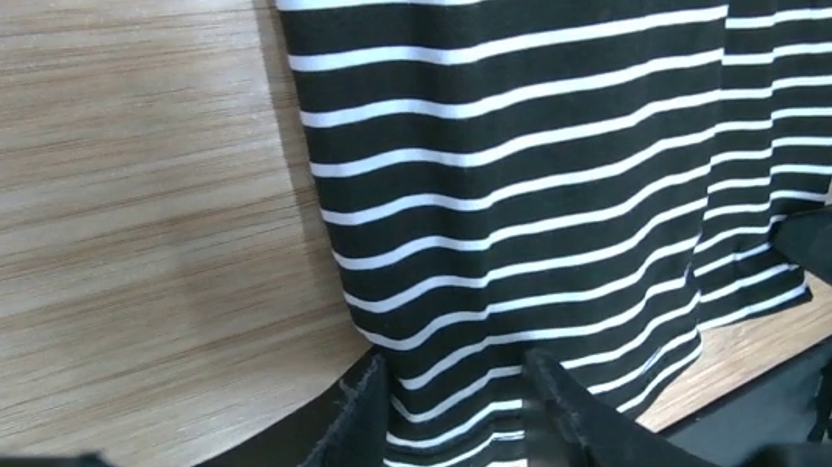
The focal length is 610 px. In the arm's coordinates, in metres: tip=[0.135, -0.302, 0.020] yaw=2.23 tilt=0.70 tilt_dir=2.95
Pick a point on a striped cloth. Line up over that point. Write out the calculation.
Striped cloth: at (569, 112)
Spot straight below the gripper: (458, 361)
Offset right in the image ≈ 0.023 m
Offset up in the image ≈ 0.058 m
Image right, in the arm's axes = (cos(yaw), sin(yaw)) = (cos(2.23), sin(2.23)) = (-0.612, 0.790)
Image up, in the arm's axes = (-sin(yaw), cos(yaw)) = (-0.790, -0.612)
Move = offset right × image right + offset up × image up = 0.023 × (-0.612, 0.790) + 0.058 × (-0.790, -0.612) = (-0.060, -0.017) m
Goal = tip + move = (0.135, -0.302) + (-0.060, -0.017) = (0.075, -0.319) m
Length of the move = √((-0.060)² + (-0.017)²) = 0.062 m
Lined up to begin with (within 0.02 m)? 0.062 ≥ 0.02, so no
